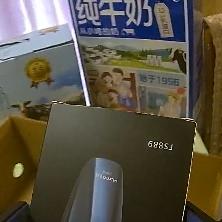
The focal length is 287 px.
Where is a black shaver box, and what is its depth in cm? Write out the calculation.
Position in the image: (112, 179)
Endpoints: (33, 190), (183, 212)
Apparent span = sqrt((183 - 33)^2 + (212 - 190)^2) = 152 px
Real span: about 6.2 cm
Distance from the camera = focal length * real span / apparent span = 287 * 6.2 / 152 = 11.7 cm
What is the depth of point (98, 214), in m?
0.10
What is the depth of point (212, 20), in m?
0.52
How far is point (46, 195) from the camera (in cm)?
11.6
